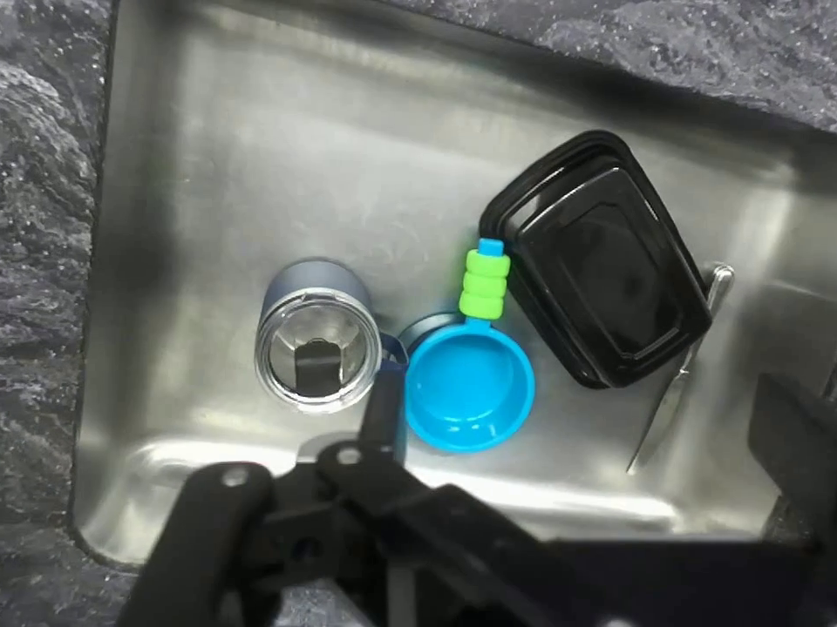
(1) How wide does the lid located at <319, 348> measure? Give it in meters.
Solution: 0.085 meters
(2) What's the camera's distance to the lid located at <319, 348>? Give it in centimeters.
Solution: 44.6 centimeters
